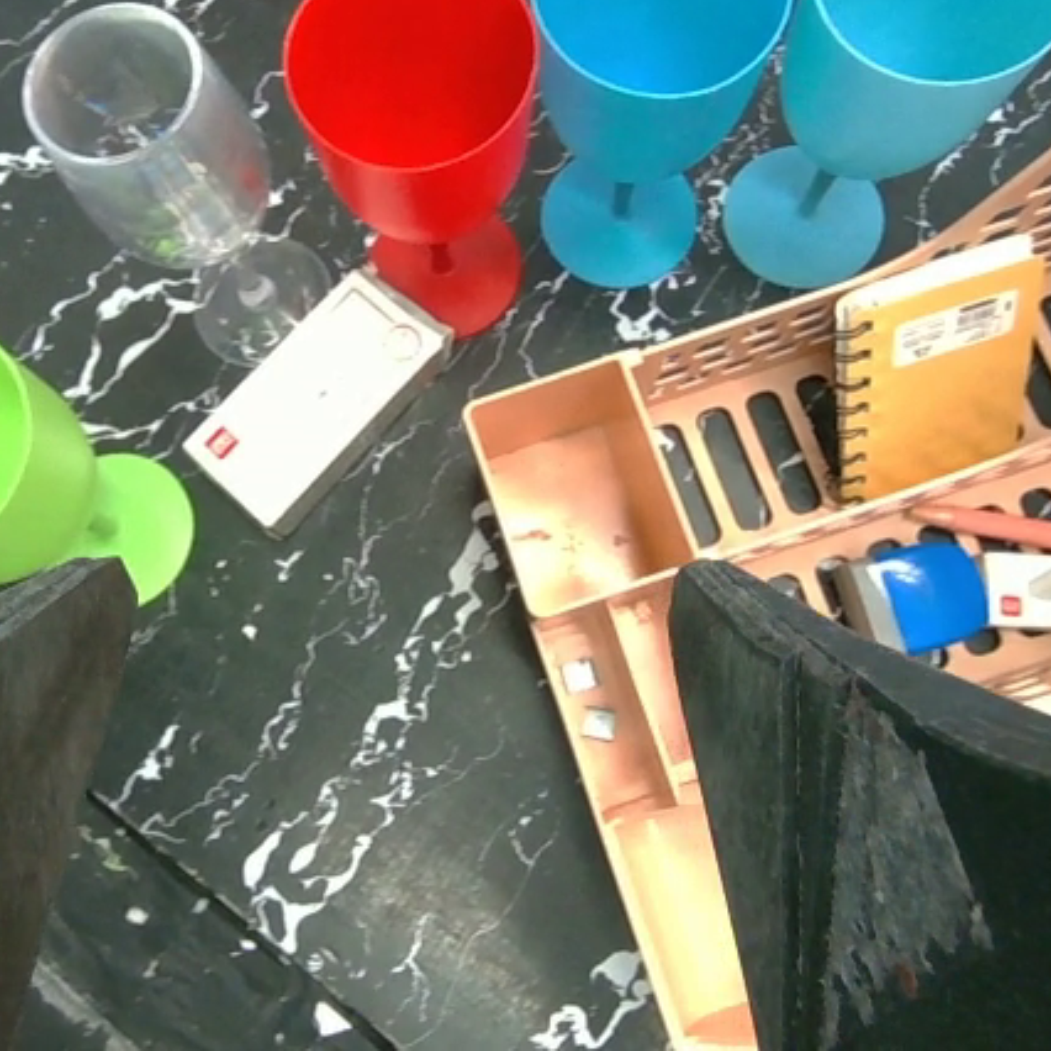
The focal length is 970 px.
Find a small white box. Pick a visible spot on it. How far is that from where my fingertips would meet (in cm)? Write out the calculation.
Where the fingertips would meet: at (390, 577), depth ≈ 14.9 cm
Small white box: at (284, 435), depth ≈ 42.3 cm
Forward = object depth - fingertip depth = 42.3 - 14.9 = 27.4 cm
Right of the fingertips ≈ -6.1 cm
Down from the fingertips ≈ -3.1 cm
Distance = sqrt(forward^2 + right^2 + down^2) = sqrt(27.4^2 + (-6.1)^2 + (-3.1)^2) = 28.2 cm
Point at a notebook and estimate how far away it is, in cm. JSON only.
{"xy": [931, 336], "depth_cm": 37.0}
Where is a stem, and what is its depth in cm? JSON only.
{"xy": [805, 210], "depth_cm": 45.3}
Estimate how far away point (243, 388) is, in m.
0.429
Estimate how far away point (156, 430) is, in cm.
46.6
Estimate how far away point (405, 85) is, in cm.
36.9
